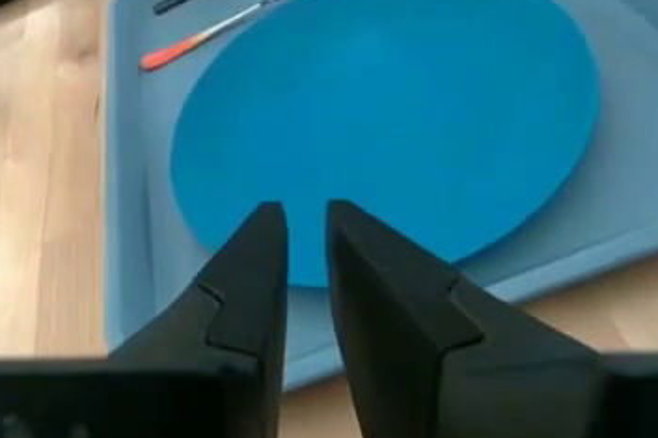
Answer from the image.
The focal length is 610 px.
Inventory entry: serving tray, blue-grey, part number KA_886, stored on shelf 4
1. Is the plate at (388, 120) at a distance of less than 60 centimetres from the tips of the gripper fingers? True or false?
True
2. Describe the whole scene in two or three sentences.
A large, flat blue oval that looks like a plate lies on a lighter blue-grey tray, which rests on a light wooden surface. A thin utensil with an orange-red end and a metal shaft lies near the top left of the tray, beside the end of a dark object. Two black gripper fingers reach in from the bottom of the view.
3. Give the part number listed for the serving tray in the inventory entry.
The part number listed for the serving tray is KA_886.
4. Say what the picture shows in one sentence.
The picture shows a black two-fingered gripper over a blue-grey tray that holds a blue oval plate-like object and a thin utensil with an orange-red end.
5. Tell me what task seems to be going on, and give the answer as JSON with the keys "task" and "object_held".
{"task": "unclear; the gripper is positioned over a tray holding a blue plate-like object and a utensil, perhaps to handle one of them", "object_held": null}
